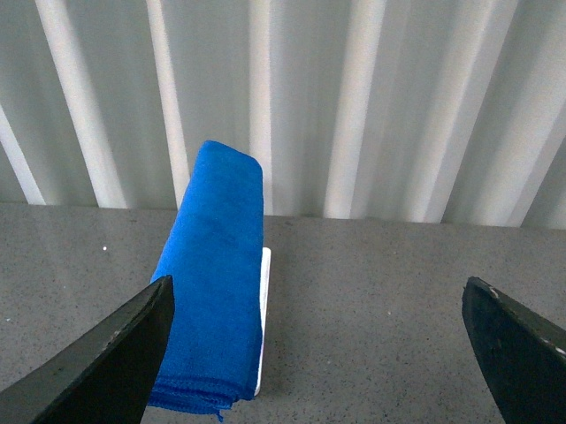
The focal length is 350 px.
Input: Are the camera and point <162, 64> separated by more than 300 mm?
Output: yes
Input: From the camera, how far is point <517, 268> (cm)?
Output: 57.2 cm
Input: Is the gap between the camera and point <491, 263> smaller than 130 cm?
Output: yes
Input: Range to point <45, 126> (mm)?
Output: 627 mm
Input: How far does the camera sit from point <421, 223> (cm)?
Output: 68.9 cm
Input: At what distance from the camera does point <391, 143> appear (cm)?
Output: 62.7 cm
